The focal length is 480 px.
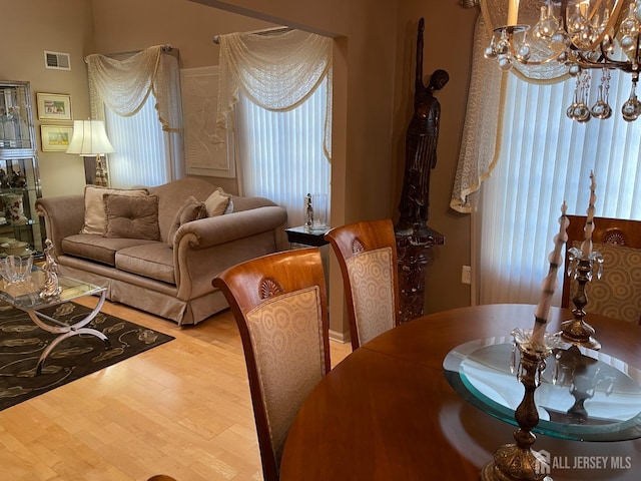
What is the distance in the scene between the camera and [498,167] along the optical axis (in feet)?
9.75

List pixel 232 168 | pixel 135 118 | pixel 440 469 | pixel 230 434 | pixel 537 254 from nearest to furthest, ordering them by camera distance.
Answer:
pixel 440 469, pixel 230 434, pixel 537 254, pixel 232 168, pixel 135 118

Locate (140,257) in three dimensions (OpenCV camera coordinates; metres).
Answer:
(-1.40, 0.13, 3.74)

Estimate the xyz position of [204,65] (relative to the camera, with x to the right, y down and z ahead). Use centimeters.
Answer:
(-105, -159, 435)

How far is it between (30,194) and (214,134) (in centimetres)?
241

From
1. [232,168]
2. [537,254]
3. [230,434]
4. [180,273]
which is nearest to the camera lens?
[230,434]

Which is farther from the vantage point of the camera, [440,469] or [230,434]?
[230,434]

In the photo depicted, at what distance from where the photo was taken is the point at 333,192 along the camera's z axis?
317 cm

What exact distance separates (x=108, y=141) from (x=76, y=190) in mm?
870

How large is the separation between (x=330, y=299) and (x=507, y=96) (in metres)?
1.72

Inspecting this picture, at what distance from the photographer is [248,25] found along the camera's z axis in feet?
12.9

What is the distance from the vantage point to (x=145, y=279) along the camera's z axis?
3.72m

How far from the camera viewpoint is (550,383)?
1.23 metres

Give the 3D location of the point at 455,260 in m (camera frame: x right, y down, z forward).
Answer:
(0.92, 0.13, 3.28)

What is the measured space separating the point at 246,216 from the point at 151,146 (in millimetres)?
2043

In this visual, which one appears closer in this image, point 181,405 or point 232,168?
point 181,405

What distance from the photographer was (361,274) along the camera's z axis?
1.81 metres

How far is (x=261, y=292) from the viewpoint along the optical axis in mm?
1308

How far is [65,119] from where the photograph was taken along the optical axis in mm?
5477

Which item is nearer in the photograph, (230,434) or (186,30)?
(230,434)

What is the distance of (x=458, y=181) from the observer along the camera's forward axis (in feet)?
10.2

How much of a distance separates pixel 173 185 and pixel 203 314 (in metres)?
1.46

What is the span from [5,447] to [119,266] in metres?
1.85
